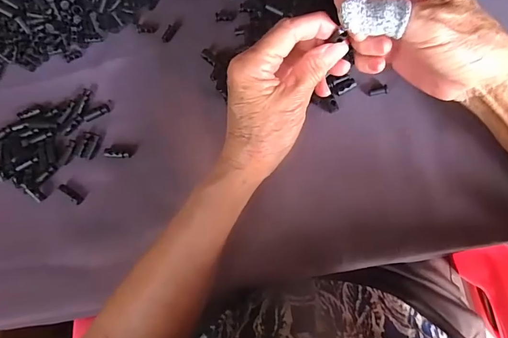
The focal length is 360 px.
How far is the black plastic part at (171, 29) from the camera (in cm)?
34.1
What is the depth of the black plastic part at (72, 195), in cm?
34.0
